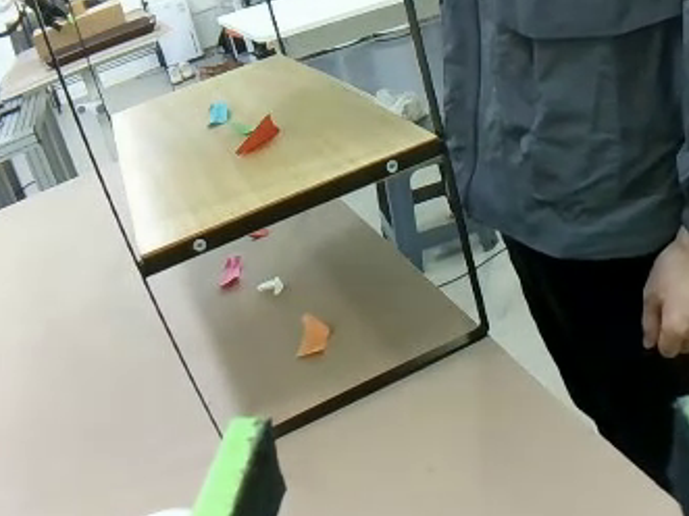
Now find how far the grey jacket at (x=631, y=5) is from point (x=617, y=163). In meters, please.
Roughly 0.134 m.
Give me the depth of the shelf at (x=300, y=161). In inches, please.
I'd estimate 19.7 in.
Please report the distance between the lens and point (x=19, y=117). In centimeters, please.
Close to 239.4 cm.
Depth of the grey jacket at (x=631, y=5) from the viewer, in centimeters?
Close to 50.5 cm.
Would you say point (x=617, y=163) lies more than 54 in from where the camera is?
Nope
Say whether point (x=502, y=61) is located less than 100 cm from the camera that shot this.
Yep
